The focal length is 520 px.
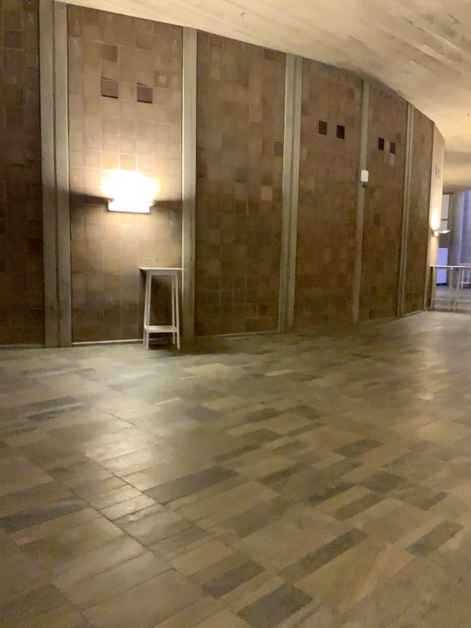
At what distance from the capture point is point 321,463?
11.5 feet

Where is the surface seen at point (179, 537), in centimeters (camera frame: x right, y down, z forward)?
(-27, 113, 257)

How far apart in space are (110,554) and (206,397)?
2.59 m

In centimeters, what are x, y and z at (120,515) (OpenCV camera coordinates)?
(-61, 110, 277)

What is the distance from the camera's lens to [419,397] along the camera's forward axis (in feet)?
16.3

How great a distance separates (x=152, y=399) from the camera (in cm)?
486

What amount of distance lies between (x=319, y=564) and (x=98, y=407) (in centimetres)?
276

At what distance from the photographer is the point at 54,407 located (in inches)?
180

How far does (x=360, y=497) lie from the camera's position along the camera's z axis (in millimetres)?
3018

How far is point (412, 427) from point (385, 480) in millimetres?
1089

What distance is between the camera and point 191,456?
11.8ft

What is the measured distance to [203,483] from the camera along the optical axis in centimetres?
318

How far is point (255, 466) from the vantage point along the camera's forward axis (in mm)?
3451

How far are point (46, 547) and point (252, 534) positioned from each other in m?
0.99

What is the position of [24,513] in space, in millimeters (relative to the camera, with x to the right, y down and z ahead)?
(-1119, 1096, 2785)

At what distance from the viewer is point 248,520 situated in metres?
2.74
